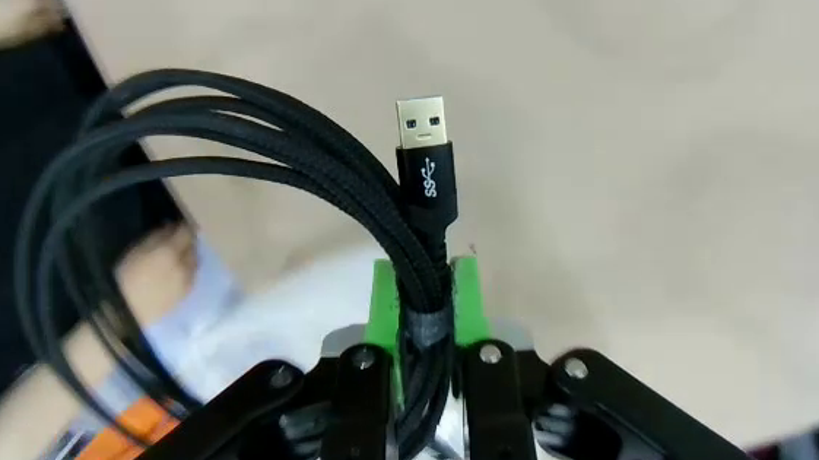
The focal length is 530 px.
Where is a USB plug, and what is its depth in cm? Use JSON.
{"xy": [424, 155], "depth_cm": 13.3}
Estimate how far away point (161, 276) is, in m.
0.558
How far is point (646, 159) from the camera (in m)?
0.335
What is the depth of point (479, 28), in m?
0.328
